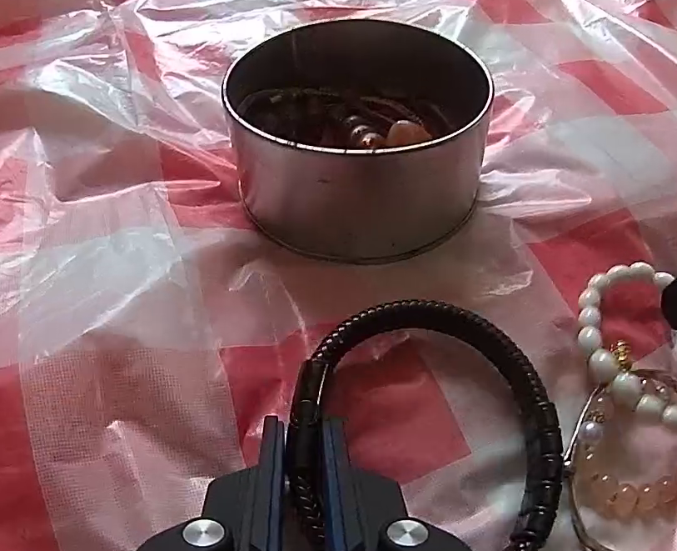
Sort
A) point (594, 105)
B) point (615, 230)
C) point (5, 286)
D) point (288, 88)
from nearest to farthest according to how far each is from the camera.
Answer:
1. point (5, 286)
2. point (615, 230)
3. point (288, 88)
4. point (594, 105)

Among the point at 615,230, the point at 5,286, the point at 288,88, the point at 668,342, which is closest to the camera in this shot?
the point at 5,286

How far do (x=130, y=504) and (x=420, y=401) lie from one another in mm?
79

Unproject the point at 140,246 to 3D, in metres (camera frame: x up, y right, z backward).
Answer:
(0.010, -0.064, -0.158)

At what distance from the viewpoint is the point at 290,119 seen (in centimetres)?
20.6

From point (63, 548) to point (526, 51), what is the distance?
318 mm

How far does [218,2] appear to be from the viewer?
294 mm

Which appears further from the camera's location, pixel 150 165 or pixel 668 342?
pixel 150 165

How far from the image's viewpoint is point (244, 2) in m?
0.295

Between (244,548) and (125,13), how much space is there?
12.06 inches

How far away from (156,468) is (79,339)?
0.135 ft

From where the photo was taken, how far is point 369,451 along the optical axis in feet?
0.413

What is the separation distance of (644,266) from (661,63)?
187mm

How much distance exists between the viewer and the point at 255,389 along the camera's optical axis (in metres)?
0.133

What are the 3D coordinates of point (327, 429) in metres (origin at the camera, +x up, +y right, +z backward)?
(-0.035, -0.002, -0.113)

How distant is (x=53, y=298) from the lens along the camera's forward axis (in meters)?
0.132

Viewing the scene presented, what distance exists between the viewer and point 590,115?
22.8cm

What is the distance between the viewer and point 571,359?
0.484 feet

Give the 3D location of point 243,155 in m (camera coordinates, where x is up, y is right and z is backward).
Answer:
(0.041, -0.031, -0.168)

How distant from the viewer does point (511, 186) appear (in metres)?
0.196

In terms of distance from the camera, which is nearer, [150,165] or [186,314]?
[186,314]

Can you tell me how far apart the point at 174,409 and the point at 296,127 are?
12.8 cm

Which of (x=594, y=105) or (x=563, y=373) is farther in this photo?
(x=594, y=105)
